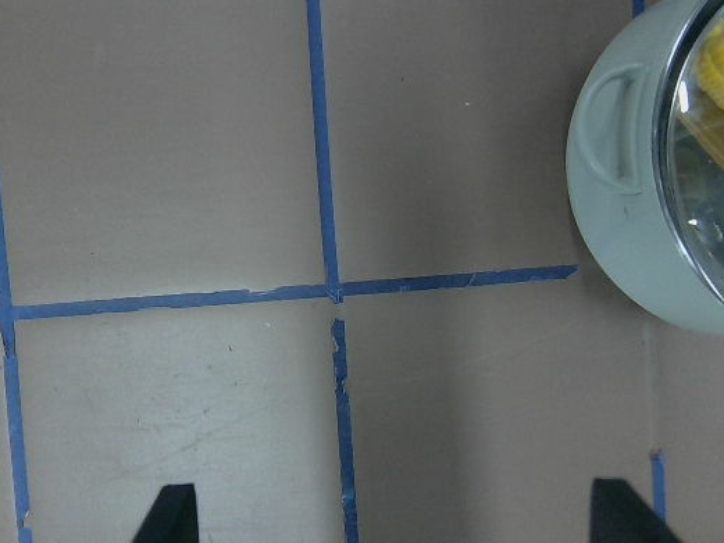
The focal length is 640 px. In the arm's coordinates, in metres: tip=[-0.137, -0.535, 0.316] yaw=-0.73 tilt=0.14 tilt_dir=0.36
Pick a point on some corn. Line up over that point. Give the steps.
Corn: pixel (716, 132)
Spot straight below the gripper: (332, 347)
Error right in the picture ≈ 0.265 m
Error up in the picture ≈ 0.146 m
Picture right, in the arm's axes = (cos(yaw), sin(yaw)) = (cos(-0.73), sin(-0.73)) = (0.745, -0.667)
Picture up, in the arm's axes = (-sin(yaw), cos(yaw)) = (0.667, 0.745)
Move = error right · picture right + error up · picture up = 0.265 · (0.745, -0.667) + 0.146 · (0.667, 0.745) = (0.295, -0.068) m
New position = tip + move = (-0.137, -0.535) + (0.295, -0.068) = (0.158, -0.603) m
Length of the move = √(0.295² + (-0.068)²) = 0.303 m
Lined up to begin with (within 0.02 m)? 0.303 ≥ 0.02, so no
